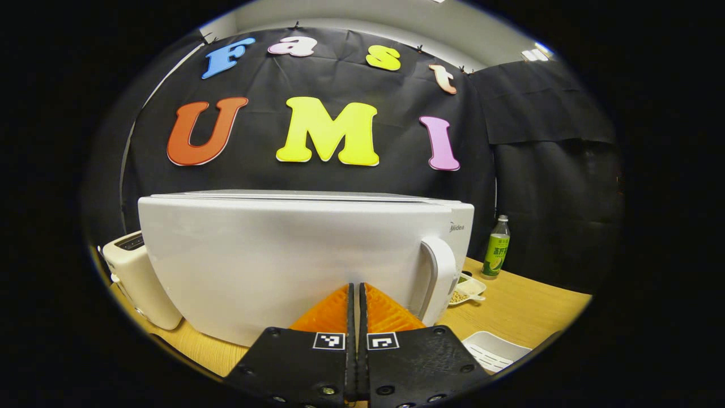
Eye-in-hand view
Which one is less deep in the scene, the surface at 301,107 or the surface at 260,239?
The surface at 260,239
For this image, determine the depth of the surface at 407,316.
About 0.089m
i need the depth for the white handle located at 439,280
About 0.126m
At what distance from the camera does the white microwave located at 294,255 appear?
About 0.126m
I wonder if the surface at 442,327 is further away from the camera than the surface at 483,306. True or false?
False
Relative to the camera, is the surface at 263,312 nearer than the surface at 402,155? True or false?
True
